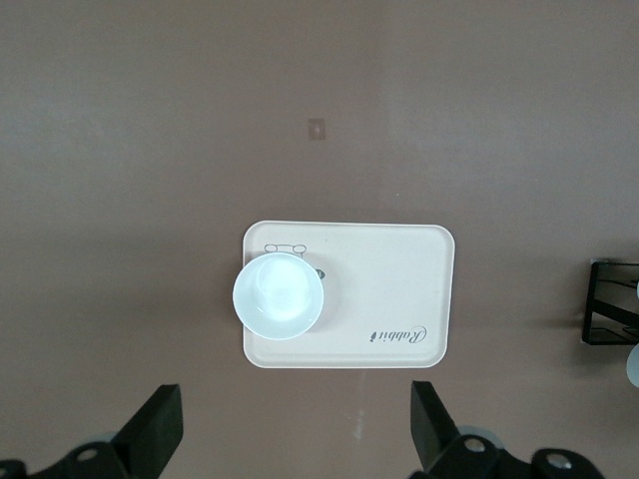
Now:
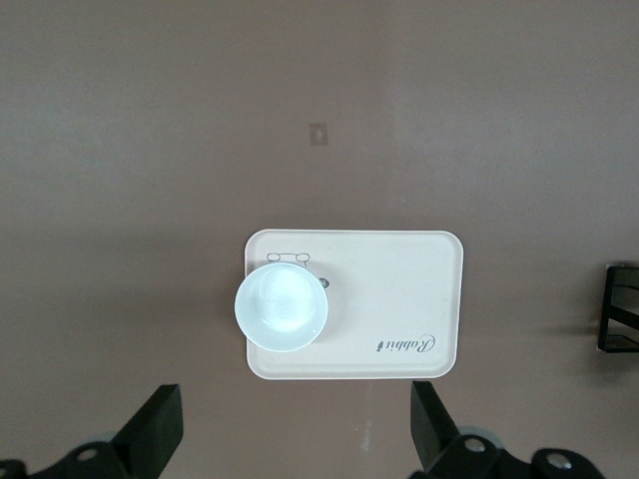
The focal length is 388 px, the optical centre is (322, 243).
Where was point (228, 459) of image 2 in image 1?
[223, 447]
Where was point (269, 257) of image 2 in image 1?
[266, 248]
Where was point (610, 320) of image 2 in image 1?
[594, 314]
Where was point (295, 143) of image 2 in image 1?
[293, 137]
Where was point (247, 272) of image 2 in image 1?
[245, 263]
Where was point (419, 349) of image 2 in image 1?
[411, 340]
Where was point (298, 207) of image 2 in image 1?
[295, 199]
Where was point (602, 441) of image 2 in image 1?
[585, 430]
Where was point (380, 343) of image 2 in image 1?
[374, 334]
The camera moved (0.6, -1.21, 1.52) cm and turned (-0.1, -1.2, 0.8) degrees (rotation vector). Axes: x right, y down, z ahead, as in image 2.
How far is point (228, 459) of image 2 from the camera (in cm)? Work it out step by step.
Match in image 1: (223, 447)
Lens distortion: small
With the camera's turn undone = (223, 447) rotated by (0.1, 1.2, -0.8) degrees = (235, 446)
Shift in y = 446 − 459 = -13 px
Pixels from centre = 446 − 243 = 203 px
Depth = (focal length × move down − pixels from centre × move ahead) / shift = (388 × (-1.21) − 203 × 1.52) / (-13) = (-469.48 − 308.56) / (-13) = -778.04 / (-13) = 59.8 cm
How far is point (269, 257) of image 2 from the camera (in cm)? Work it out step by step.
Match in image 1: (266, 248)
Lens distortion: small
With the camera's turn undone = (266, 248) rotated by (0.1, 1.2, -0.8) degrees = (274, 248)
Shift in y = 248 − 257 = -9 px, too small to triangulate
Depth ≈ 54.4 cm
